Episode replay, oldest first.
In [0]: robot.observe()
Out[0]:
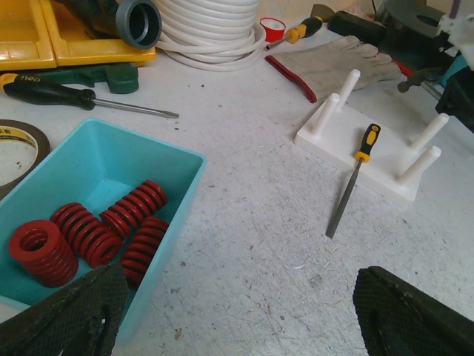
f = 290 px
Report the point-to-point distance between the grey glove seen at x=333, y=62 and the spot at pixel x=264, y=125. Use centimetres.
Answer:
Approx. 22.7 centimeters
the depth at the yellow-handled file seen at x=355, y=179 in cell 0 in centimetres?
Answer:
Approx. 33.9 centimeters
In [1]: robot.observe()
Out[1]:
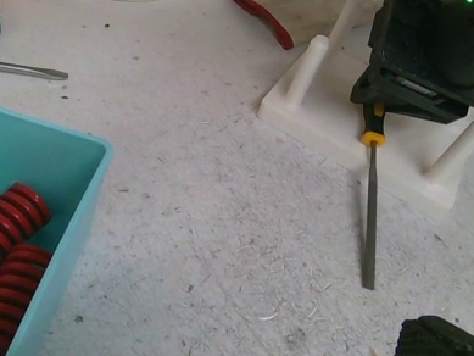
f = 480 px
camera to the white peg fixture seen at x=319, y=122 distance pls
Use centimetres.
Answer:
Approx. 38.2 centimeters
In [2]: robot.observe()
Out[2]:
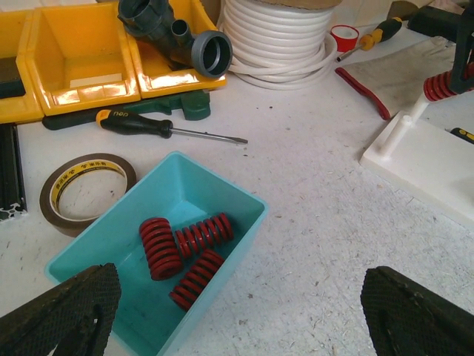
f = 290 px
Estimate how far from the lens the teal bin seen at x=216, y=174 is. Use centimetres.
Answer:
Approx. 26.1 centimeters
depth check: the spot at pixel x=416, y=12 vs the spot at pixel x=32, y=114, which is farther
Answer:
The spot at pixel x=416, y=12
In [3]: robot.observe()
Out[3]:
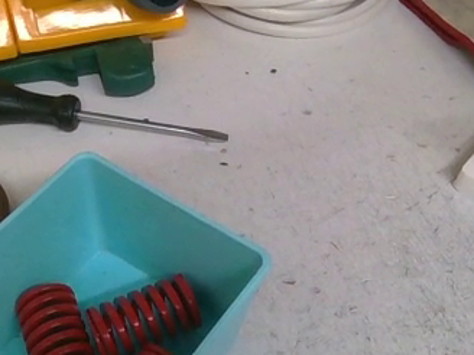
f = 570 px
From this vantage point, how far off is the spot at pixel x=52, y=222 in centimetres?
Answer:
Approx. 26.8 centimeters
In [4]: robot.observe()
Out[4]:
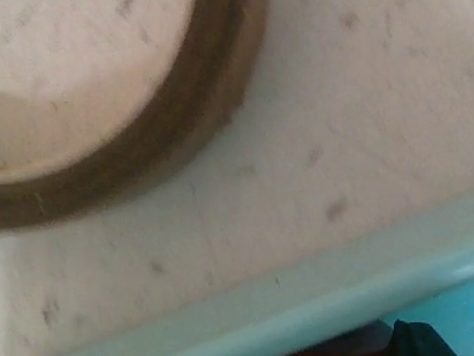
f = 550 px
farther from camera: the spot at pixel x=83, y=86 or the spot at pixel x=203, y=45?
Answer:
The spot at pixel x=83, y=86
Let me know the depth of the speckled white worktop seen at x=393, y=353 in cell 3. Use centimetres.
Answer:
Approx. 29.0 centimeters
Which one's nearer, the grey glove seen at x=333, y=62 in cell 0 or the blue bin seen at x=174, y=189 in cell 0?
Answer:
The blue bin
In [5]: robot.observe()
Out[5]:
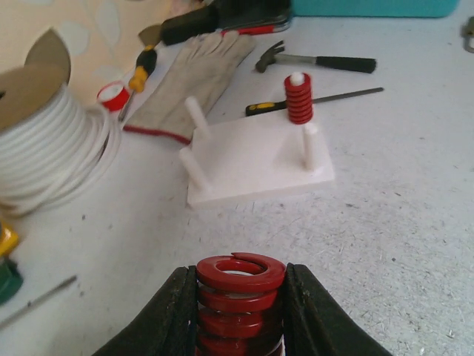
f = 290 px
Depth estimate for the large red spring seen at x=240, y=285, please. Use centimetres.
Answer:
Approx. 8.2 centimeters
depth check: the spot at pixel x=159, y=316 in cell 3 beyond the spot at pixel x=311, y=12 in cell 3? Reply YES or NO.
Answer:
NO
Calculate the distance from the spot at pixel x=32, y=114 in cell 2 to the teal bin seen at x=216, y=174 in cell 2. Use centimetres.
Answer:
Approx. 26.5 centimeters
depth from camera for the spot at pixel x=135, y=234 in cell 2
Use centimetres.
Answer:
Approx. 27.6 centimeters
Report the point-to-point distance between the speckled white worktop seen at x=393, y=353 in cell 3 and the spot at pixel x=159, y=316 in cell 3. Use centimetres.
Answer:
Approx. 12.4 centimeters
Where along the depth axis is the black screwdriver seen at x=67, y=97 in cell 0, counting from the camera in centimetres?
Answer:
Approx. 32.7 centimeters
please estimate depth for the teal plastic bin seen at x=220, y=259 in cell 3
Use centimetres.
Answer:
Approx. 25.7 centimeters
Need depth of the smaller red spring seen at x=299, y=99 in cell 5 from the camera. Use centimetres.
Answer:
Approx. 31.9 centimeters
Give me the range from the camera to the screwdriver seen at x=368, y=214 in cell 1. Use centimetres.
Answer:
Approx. 34.6 centimeters
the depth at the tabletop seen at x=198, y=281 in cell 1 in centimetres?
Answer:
Approx. 28.0 centimeters
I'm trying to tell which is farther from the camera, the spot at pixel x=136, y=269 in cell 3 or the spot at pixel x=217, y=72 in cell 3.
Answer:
The spot at pixel x=217, y=72 in cell 3
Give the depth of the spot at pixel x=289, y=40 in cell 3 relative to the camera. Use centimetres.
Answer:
Approx. 45.5 centimeters
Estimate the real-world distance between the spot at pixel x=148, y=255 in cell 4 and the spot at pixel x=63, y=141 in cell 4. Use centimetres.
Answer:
Approx. 3.0 centimeters
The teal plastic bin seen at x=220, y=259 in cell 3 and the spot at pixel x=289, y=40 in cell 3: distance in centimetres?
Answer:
Approx. 24.9 centimeters
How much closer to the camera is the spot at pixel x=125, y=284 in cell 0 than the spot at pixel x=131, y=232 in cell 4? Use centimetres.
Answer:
2.4 centimeters
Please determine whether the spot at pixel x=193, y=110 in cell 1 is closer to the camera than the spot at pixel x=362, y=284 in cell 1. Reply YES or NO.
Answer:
NO
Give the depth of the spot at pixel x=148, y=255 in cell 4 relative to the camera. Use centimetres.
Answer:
Approx. 11.9 centimeters
